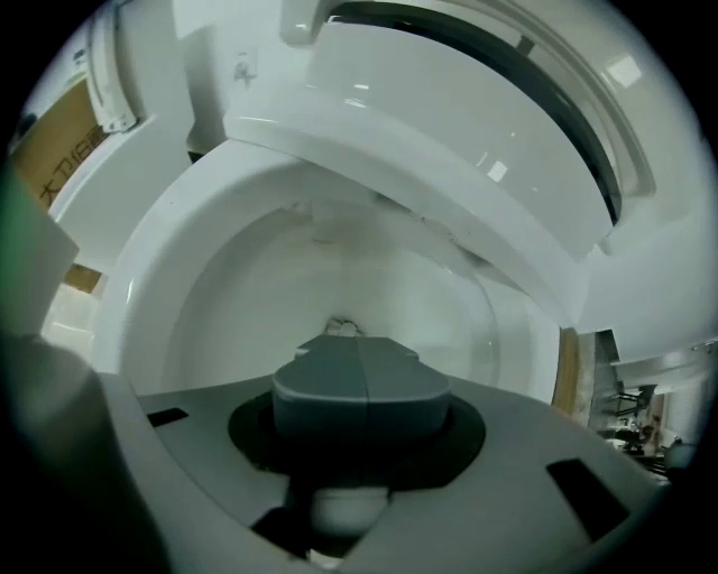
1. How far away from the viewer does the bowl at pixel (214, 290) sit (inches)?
Roughly 5.0 inches from the viewpoint.
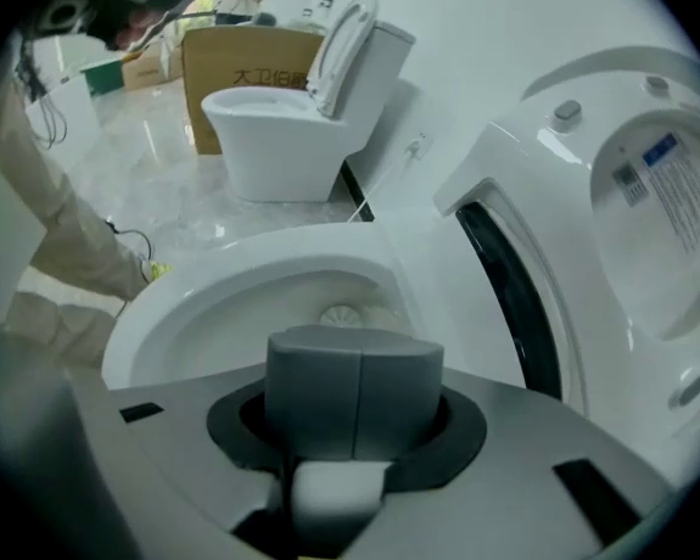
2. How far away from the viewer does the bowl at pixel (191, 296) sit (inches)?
Roughly 6.4 inches from the viewpoint.
